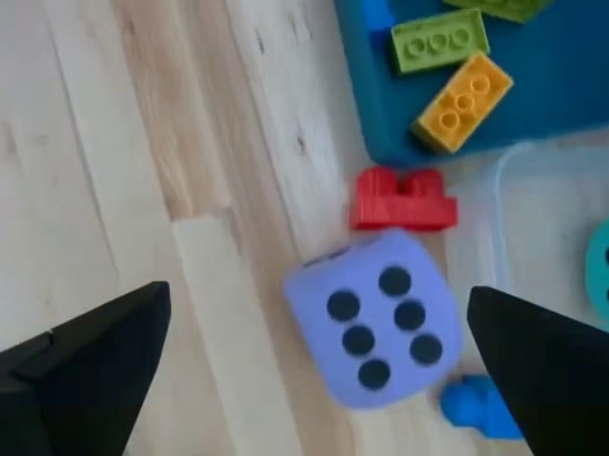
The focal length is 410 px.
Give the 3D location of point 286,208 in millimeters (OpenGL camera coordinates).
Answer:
(-13, 14, -289)

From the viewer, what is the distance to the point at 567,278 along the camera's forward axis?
0.309 metres

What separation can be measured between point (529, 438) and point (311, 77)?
0.852ft

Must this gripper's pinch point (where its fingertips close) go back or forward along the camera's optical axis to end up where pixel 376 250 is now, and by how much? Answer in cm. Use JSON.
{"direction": "forward", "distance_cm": 10.7}

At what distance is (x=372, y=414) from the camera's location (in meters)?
0.289

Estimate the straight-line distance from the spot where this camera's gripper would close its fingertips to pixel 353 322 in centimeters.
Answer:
10.4

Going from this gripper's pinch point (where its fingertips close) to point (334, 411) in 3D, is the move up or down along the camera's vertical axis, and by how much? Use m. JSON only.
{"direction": "down", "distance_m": 0.108}

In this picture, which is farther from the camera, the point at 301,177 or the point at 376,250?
the point at 301,177

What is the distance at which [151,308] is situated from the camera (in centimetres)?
9.1

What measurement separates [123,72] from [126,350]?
25.6 centimetres

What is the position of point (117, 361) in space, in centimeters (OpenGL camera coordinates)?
(-3.6, -2.6, -7.7)

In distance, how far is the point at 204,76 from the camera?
0.938 ft

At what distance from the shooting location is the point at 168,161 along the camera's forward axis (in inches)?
11.05

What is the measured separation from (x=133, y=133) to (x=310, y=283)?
0.543 feet

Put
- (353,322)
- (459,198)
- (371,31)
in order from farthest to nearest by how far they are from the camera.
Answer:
1. (459,198)
2. (371,31)
3. (353,322)

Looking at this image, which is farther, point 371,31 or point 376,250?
point 371,31

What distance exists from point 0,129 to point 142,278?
0.461 ft

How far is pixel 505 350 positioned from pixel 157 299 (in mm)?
80

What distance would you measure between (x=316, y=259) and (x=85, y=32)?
22.6cm

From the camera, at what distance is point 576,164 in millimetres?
313

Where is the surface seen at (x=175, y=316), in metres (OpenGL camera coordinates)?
(-0.088, -0.060, -0.277)

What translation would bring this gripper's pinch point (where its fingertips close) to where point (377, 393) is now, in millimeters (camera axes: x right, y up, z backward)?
(32, -64, -99)

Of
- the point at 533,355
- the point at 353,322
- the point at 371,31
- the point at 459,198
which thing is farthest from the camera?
the point at 459,198

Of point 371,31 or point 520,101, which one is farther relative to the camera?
point 520,101

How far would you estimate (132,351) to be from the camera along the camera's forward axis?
0.083 m

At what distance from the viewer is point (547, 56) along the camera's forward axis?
0.312m

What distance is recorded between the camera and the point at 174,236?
0.279 metres
